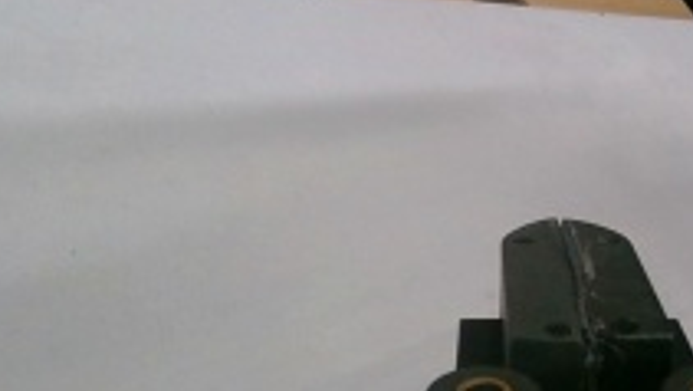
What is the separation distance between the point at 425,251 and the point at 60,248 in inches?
3.88

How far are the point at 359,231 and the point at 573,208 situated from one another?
0.341ft

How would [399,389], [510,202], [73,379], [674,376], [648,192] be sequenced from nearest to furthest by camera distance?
[674,376] < [73,379] < [399,389] < [510,202] < [648,192]

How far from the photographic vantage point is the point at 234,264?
0.184m

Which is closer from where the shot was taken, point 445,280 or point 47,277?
point 47,277

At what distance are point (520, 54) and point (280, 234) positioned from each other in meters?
0.173

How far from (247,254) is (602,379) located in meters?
0.124

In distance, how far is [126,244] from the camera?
6.86 inches

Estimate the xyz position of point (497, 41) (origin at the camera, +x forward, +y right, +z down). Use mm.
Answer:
(316, 67, -68)

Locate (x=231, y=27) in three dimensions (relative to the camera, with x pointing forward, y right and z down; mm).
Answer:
(236, -34, -51)

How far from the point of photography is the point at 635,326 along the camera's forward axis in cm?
7.8

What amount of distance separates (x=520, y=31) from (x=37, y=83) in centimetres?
21.5

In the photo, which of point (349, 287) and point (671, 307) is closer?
point (349, 287)

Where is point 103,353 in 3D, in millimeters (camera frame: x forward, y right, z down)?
(157, -50, 33)

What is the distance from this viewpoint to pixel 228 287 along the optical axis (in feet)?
0.588

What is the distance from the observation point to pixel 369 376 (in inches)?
7.15

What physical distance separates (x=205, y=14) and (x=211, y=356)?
4.46 inches

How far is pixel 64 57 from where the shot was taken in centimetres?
19.9

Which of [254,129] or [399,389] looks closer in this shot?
[399,389]

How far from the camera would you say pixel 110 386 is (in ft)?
0.501

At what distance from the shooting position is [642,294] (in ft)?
0.281

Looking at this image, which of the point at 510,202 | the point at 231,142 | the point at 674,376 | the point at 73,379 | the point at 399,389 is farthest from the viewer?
the point at 510,202

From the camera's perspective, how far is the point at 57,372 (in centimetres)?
15.1
